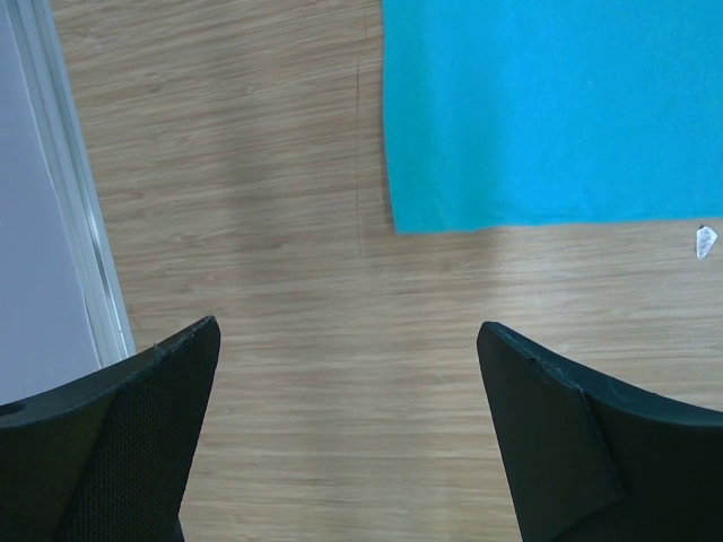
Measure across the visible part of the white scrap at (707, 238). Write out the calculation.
Physical size ≈ 1.5 cm
Edge pixels: (707, 226), (707, 255)
Size in pixels = 255 - 226 = 29 px
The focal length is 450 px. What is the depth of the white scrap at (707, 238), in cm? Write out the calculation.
Depth = focal length * physical size / size in pixels = 450 * 1.5 / 29 = 23.3 cm
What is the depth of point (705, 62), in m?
0.20
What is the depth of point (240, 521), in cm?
32.3
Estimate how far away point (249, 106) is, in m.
0.25
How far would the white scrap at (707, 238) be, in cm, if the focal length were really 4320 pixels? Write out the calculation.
Depth = focal length * physical size / size in pixels = 4320 * 1.5 / 29 = 223.4 cm
